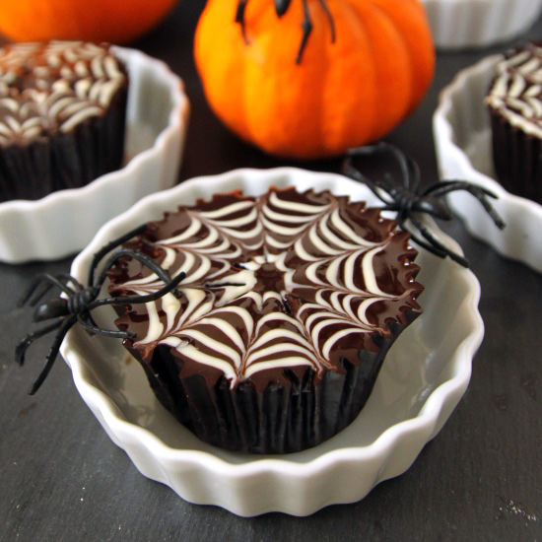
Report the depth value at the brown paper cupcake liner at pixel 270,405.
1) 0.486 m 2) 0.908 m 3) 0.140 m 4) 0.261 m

4

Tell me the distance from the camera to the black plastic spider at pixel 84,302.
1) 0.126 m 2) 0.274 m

2

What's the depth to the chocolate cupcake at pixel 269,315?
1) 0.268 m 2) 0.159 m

1

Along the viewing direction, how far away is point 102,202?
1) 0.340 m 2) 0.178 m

1

